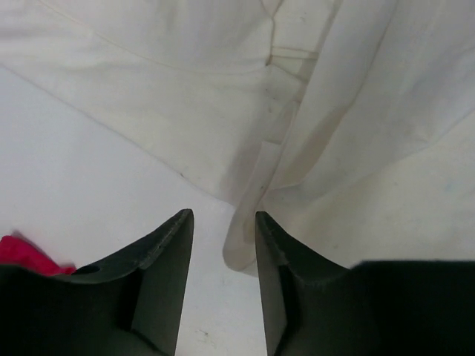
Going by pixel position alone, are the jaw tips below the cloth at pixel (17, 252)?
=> no
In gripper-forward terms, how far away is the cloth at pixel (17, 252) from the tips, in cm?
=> approx. 3.8 centimetres
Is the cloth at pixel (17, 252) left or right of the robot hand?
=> left
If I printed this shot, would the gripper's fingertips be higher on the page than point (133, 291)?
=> yes
